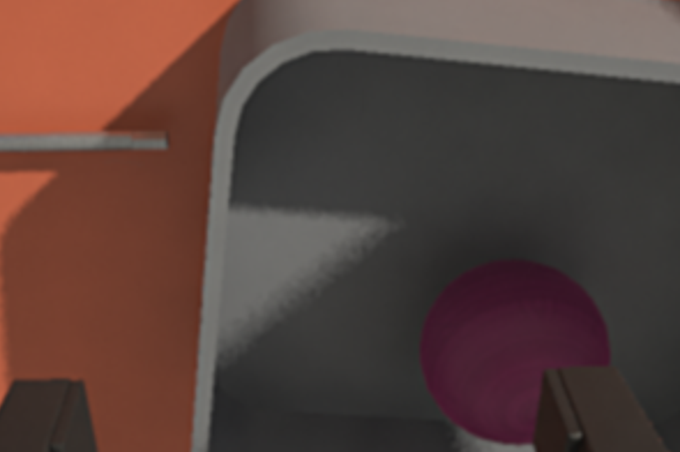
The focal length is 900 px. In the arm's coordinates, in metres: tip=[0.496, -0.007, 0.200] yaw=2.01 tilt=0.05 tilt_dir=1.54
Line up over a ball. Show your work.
Ball: at (505, 344)
Where the gripper would land: (281, 71)
Gap right in the picture ≈ 0.058 m
Gap up in the picture ≈ -0.064 m
Picture right, in the arm's axes = (cos(yaw), sin(yaw)) = (cos(2.01), sin(2.01)) = (-0.425, 0.905)
Picture up, in the arm's axes = (-sin(yaw), cos(yaw)) = (-0.905, -0.425)
Move = gap right × picture right + gap up × picture up = 0.058 × (-0.425, 0.905) + (-0.064) × (-0.905, -0.425) = (0.033, 0.080) m
Target = tip + move = (0.496, -0.007) + (0.033, 0.080) = (0.529, 0.073) m
Length of the move = √(0.033² + 0.080²) = 0.087 m
Lined up to begin with (within 0.02 m)? 0.087 ≥ 0.02, so no
